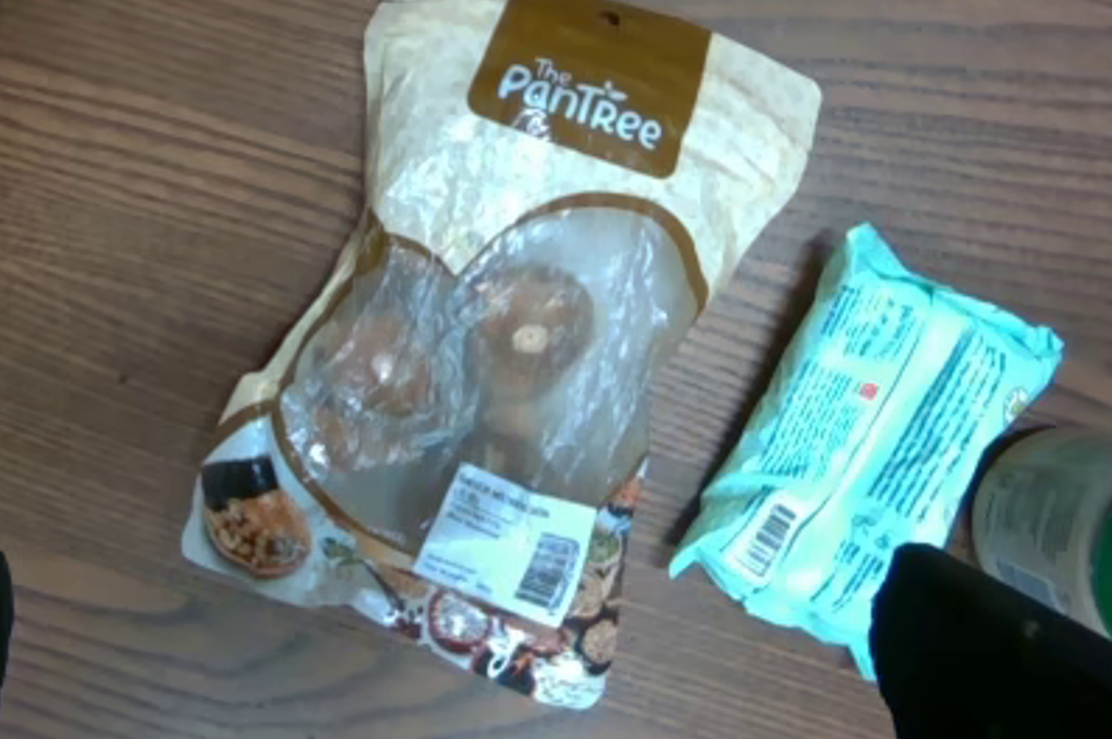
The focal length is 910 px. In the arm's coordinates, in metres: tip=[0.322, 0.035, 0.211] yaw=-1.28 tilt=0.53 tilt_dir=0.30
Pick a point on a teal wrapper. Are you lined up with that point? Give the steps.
Teal wrapper: at (917, 368)
Where the gripper would land: (430, 417)
Offset right in the picture ≈ 0.151 m
Offset up in the picture ≈ 0.017 m
Picture right, in the arm's axes = (cos(yaw), sin(yaw)) = (cos(-1.28), sin(-1.28)) = (0.287, -0.958)
Picture up, in the arm's axes = (-sin(yaw), cos(yaw)) = (0.958, 0.287)
Move = offset right × picture right + offset up × picture up = 0.151 × (0.287, -0.958) + 0.017 × (0.958, 0.287) = (0.060, -0.140) m
New position = tip + move = (0.322, 0.035) + (0.060, -0.140) = (0.382, -0.105) m
Distance to move = √(0.060² + (-0.140)²) = 0.152 m
Lined up (within 0.02 m)? 0.152 ≥ 0.02, so no
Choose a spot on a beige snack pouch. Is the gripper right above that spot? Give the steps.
Beige snack pouch: at (418, 488)
Where the gripper would land: (430, 417)
Offset right in the picture ≈ -0.003 m
Offset up in the picture ≈ -0.021 m
Picture right, in the arm's axes = (cos(yaw), sin(yaw)) = (cos(-1.28), sin(-1.28)) = (0.287, -0.958)
Picture up, in the arm's axes = (-sin(yaw), cos(yaw)) = (0.958, 0.287)
Move = offset right × picture right + offset up × picture up = -0.003 × (0.287, -0.958) + (-0.021) × (0.958, 0.287) = (-0.021, -0.003) m
New position = tip + move = (0.322, 0.035) + (-0.021, -0.003) = (0.301, 0.032) m
Distance to move = √((-0.021)² + (-0.003)²) = 0.021 m
Lined up (within 0.02 m)? 0.021 ≥ 0.02, so no
